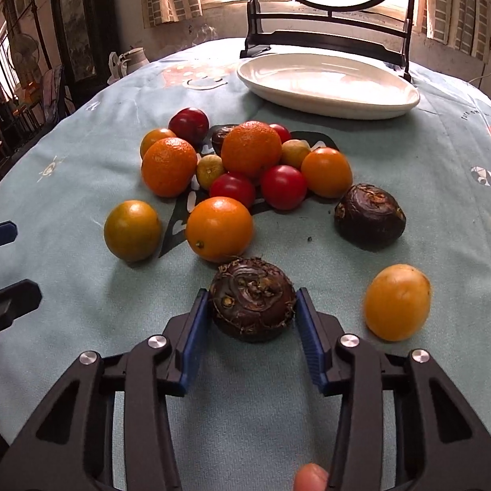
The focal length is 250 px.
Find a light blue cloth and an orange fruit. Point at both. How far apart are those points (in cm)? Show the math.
Light blue cloth: at (276, 432), depth ≈ 8.5 cm
Orange fruit: at (218, 230), depth ≈ 12.6 cm
Offset across the image ≈ 9.7 cm
Depth offset = 12.6 - 8.5 = 4.1 cm
Distance = √(offset across the image² + depth offset²) = √(9.7² + 4.1²) = 10.5 cm
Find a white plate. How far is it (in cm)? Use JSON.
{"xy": [338, 87], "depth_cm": 29.8}
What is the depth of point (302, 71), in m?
0.345
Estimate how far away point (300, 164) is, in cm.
17.6
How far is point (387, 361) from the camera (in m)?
0.067
